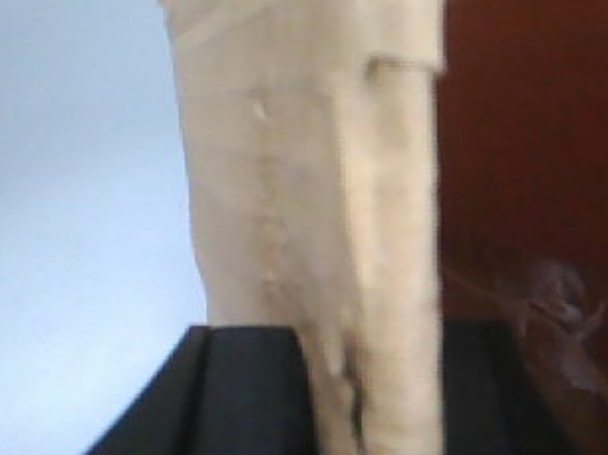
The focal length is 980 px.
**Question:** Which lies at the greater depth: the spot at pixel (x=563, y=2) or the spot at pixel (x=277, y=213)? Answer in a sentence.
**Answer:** It would be the spot at pixel (x=563, y=2).

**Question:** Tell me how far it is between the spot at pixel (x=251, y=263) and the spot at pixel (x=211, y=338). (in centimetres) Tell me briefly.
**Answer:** About 3 cm, straight-line.

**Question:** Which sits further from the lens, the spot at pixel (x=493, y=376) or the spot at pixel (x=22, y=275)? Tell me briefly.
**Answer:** Probably the spot at pixel (x=22, y=275).

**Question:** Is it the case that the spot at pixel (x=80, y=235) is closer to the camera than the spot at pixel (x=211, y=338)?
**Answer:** nope

